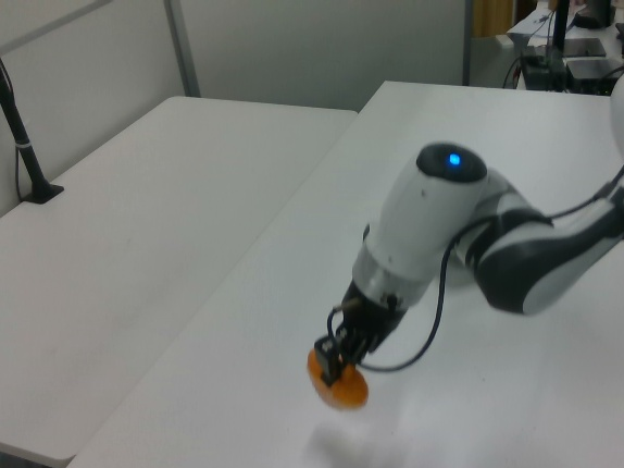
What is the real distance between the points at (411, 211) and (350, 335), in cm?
18.9
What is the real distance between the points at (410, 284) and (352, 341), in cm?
12.3
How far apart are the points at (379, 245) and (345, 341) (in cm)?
13.7
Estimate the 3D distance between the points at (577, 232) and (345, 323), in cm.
27.4
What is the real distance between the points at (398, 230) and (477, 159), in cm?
10.6
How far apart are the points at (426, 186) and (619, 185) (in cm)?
20.6
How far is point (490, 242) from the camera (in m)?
0.681
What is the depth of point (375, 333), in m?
0.759
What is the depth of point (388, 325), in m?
0.755
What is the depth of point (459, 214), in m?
0.650
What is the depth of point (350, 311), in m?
0.758
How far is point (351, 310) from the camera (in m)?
0.756
